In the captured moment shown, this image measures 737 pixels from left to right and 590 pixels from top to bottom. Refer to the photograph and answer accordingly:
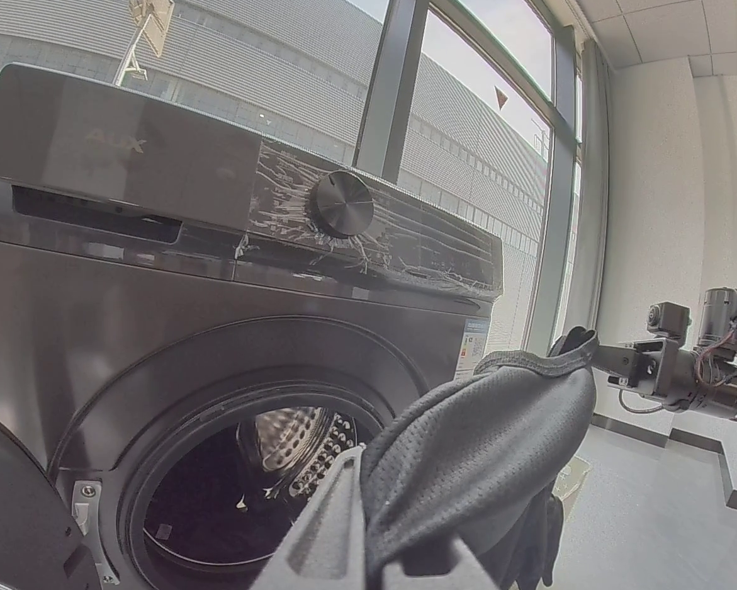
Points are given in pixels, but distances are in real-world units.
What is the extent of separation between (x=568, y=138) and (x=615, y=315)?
4.135 ft

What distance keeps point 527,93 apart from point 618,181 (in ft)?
3.368

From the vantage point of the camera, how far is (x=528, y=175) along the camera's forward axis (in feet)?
5.755

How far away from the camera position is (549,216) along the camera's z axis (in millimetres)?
1909

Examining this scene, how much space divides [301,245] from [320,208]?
0.034 m

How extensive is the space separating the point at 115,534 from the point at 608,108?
10.705 feet

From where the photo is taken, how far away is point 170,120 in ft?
0.643

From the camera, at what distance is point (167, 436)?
0.758 ft

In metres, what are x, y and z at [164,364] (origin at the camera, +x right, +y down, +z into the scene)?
(-0.155, 0.055, 0.222)

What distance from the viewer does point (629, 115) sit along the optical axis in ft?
6.175

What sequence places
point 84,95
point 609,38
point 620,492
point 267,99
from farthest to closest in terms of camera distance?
1. point 609,38
2. point 620,492
3. point 267,99
4. point 84,95

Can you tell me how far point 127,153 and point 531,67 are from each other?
2.316 m

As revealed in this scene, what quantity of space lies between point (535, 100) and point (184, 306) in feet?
7.197

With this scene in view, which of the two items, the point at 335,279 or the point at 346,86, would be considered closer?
the point at 335,279

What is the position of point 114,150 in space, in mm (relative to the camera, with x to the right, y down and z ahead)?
(-171, -95, 173)

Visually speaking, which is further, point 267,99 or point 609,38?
point 609,38

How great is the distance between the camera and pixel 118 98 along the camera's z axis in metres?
0.171

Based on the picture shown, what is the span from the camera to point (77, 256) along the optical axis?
17.2 centimetres

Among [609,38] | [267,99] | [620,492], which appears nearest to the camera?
[267,99]

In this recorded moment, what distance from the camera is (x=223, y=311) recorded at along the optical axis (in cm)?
24.2

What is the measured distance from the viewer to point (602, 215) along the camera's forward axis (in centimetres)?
188.5

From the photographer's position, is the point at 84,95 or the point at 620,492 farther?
the point at 620,492

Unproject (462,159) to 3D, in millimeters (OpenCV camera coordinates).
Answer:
(418, -598, 1351)
